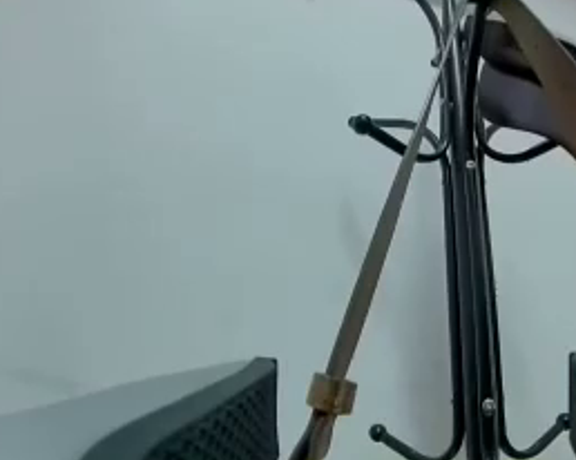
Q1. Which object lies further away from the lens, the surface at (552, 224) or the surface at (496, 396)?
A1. Between the surface at (496, 396) and the surface at (552, 224), the one that lies farther from the camera is the surface at (552, 224).

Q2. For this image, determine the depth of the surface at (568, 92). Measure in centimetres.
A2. The camera is separated from the surface at (568, 92) by 16.9 centimetres.

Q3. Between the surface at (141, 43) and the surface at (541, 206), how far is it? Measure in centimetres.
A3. The distance of the surface at (541, 206) from the surface at (141, 43) is about 104.0 centimetres.

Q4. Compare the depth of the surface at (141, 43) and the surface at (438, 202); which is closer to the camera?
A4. In the comparison between the surface at (141, 43) and the surface at (438, 202), the closer to the camera is the surface at (438, 202).

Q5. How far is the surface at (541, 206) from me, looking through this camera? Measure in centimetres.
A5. The range from the camera to the surface at (541, 206) is 64.6 centimetres.

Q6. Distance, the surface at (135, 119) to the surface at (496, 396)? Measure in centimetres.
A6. The Euclidean distance from the surface at (135, 119) to the surface at (496, 396) measures 76.6 centimetres.

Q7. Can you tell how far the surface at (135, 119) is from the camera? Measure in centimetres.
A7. As far as I can tell, the surface at (135, 119) is 70.0 centimetres from the camera.

